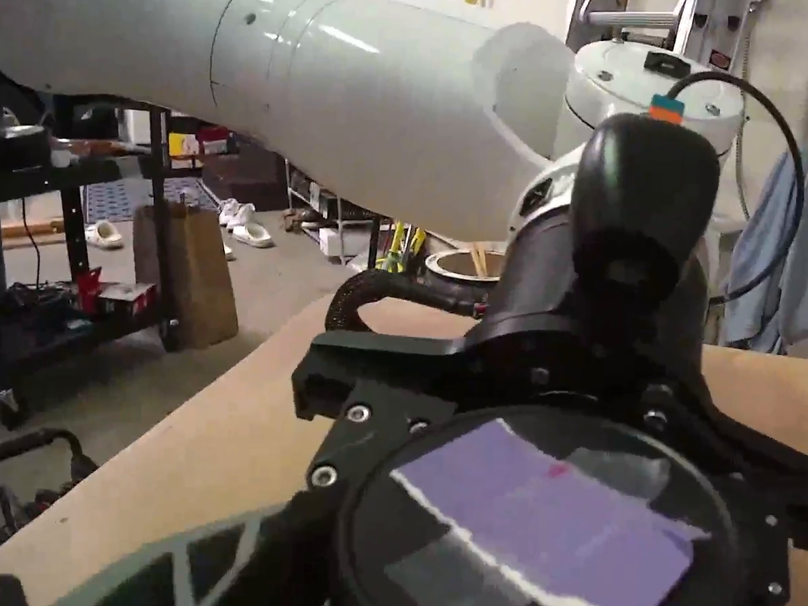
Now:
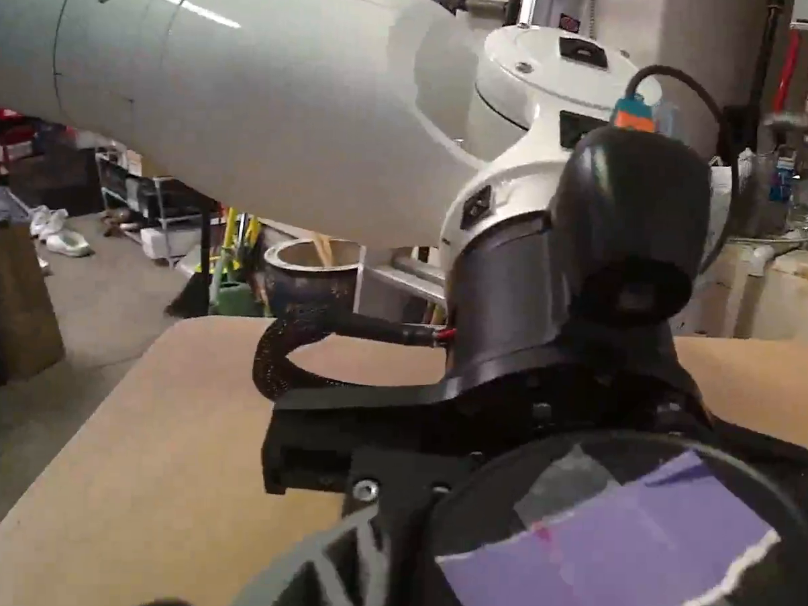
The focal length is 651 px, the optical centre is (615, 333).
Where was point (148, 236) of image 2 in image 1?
[325, 235]
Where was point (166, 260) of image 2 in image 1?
[339, 258]
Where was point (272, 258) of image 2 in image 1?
[432, 264]
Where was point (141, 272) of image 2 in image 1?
[316, 267]
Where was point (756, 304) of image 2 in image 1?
out of view
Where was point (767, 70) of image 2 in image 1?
out of view
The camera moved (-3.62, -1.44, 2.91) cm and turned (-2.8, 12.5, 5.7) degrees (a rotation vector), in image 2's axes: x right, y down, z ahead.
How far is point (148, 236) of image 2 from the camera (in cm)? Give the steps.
In image 1: (325, 235)
Lens distortion: too large to triangulate
Depth ≈ 263.3 cm
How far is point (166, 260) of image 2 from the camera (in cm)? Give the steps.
In image 1: (339, 258)
Lens distortion: too large to triangulate
Depth ≈ 261.6 cm
